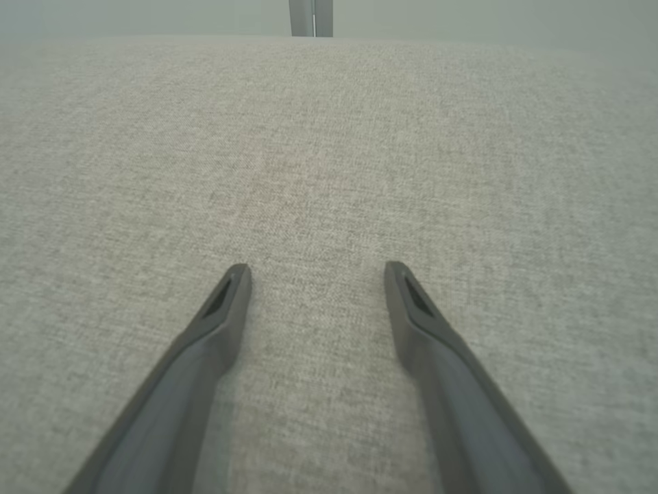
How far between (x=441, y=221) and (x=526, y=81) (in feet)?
0.43

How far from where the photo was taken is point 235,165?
139mm

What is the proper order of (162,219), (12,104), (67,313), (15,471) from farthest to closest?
(12,104) > (162,219) > (67,313) > (15,471)

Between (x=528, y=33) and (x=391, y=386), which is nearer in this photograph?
(x=391, y=386)

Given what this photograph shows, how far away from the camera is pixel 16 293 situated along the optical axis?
100 mm

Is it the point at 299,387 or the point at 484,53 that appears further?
the point at 484,53

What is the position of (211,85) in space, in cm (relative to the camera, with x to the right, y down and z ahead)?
(-6.9, -9.5, 19.3)

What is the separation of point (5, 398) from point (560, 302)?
0.15 m

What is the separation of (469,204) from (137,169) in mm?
134

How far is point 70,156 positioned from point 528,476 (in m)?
0.19

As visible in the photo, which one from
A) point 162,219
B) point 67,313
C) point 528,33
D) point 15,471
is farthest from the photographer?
point 528,33

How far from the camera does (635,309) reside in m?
0.10

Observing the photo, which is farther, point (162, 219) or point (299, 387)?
point (162, 219)

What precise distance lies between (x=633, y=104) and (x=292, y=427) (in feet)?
0.73

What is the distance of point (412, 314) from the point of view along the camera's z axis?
8.4 centimetres

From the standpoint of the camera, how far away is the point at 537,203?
125mm

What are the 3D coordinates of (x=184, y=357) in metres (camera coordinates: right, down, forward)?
(-0.031, 0.023, 0.070)

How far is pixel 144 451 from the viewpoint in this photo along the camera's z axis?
0.05 m

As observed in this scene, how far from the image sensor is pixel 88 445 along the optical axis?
0.248 feet

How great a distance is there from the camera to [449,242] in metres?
0.11

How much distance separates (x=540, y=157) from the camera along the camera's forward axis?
0.14 m

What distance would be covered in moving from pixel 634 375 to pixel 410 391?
0.185ft

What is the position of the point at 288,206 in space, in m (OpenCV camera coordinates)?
(-0.015, -0.015, 0.123)
